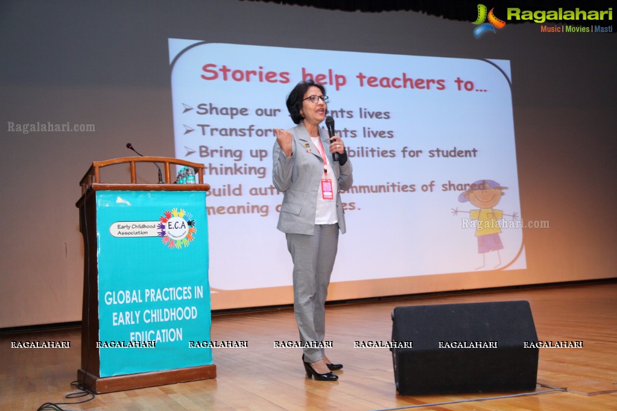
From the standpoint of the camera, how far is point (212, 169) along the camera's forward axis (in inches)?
224

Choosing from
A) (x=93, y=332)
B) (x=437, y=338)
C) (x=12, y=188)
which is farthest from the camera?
(x=12, y=188)

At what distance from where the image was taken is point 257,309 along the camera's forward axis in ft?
19.9

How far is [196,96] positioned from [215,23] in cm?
81

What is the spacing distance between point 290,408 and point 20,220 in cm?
428

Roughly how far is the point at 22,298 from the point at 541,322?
4352mm

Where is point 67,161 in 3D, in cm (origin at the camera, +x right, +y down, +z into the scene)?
(-223, -41, 556)

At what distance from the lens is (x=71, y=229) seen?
5566mm

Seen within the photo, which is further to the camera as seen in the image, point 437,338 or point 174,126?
point 174,126

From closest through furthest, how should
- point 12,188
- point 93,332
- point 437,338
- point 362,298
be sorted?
1. point 437,338
2. point 93,332
3. point 12,188
4. point 362,298

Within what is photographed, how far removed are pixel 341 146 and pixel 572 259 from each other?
6.00 metres

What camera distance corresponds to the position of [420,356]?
201 cm

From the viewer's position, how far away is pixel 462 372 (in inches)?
80.5

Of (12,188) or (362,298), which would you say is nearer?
(12,188)

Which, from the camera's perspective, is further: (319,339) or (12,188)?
(12,188)

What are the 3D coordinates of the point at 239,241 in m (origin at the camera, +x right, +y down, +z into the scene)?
(-0.67, 0.35, 5.82)

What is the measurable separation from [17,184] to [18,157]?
246 millimetres

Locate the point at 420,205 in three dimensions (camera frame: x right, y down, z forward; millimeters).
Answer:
(1231, -3, 6617)

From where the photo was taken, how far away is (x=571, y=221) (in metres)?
7.56

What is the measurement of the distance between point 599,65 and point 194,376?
23.9 ft

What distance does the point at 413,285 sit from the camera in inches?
261

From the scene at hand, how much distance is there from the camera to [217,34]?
598cm

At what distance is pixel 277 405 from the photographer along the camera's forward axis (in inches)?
81.7
